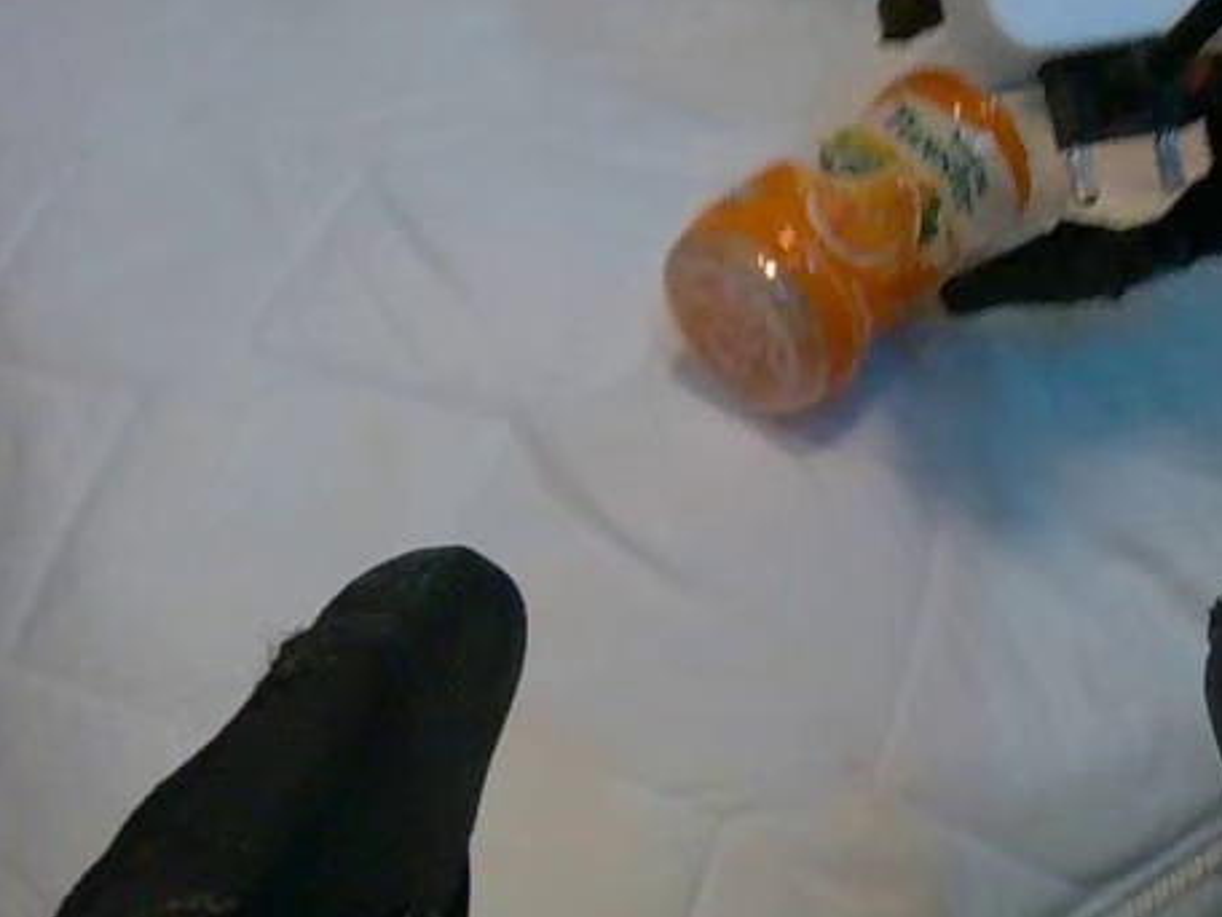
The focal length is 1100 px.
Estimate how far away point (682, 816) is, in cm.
25.4
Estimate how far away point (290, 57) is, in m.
0.402
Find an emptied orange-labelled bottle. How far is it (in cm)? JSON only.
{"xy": [810, 261], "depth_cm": 26.6}
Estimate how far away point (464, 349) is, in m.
0.320
